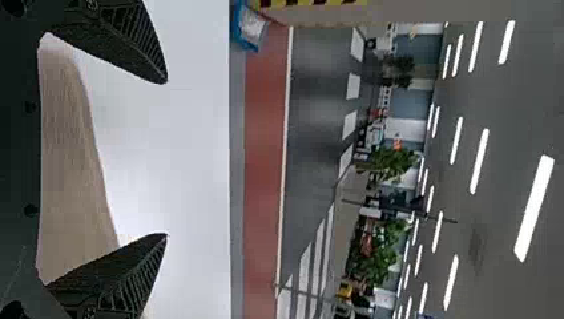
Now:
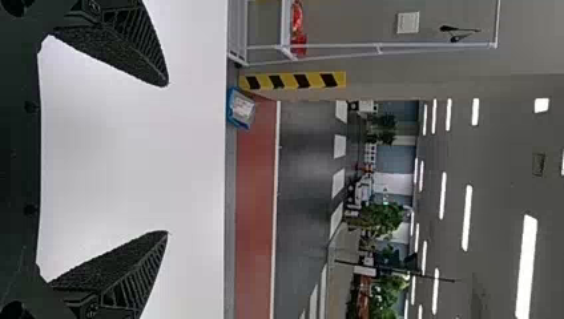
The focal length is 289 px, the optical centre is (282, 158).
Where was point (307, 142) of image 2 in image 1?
[320, 79]
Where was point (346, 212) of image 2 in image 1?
[355, 155]
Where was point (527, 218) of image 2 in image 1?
[544, 158]
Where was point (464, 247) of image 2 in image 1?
[472, 191]
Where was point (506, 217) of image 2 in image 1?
[520, 159]
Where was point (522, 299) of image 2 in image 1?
[523, 236]
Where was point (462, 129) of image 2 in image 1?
[486, 69]
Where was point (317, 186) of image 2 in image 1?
[327, 127]
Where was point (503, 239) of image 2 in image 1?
[514, 181]
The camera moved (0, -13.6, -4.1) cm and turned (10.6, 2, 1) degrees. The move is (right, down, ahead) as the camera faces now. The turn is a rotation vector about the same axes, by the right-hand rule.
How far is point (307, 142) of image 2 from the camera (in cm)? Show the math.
Same point in image 1: (320, 79)
Lens distortion: small
Without the rotation = (320, 79) rotated by (-10.6, -2, -1) degrees = (308, 134)
Parallax in y = 134 - 142 = -8 px, too small to triangulate
Depth ≈ 440.4 cm
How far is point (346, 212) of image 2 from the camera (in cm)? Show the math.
Same point in image 1: (355, 155)
Lens distortion: small
Without the rotation = (355, 155) rotated by (-10.6, -2, -1) degrees = (346, 208)
Parallax in y = 208 - 212 = -4 px, too small to triangulate
Depth ≈ 914.4 cm
